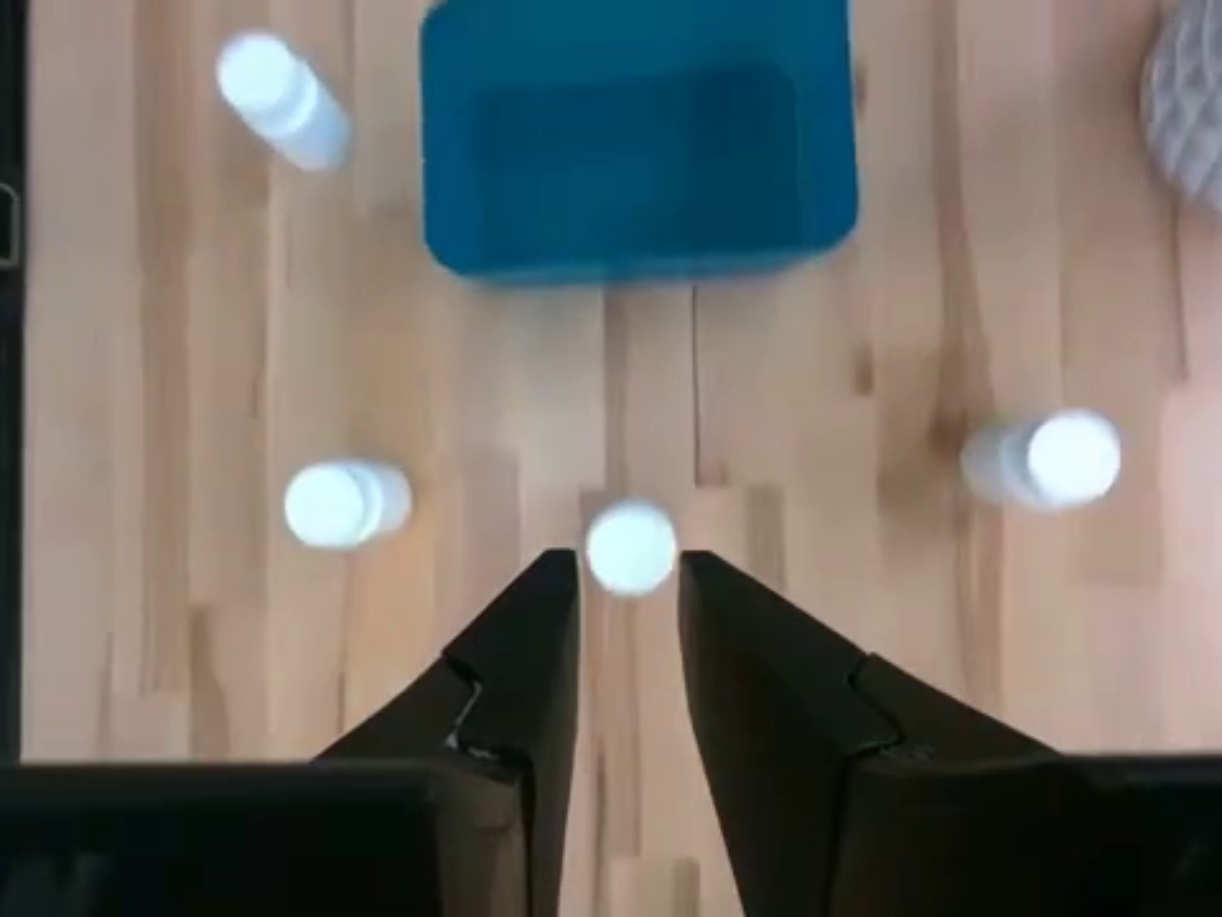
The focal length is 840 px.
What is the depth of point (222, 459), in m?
0.442
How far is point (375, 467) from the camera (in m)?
0.400
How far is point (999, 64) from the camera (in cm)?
40.6
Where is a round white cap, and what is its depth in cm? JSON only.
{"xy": [630, 536], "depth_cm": 34.4}
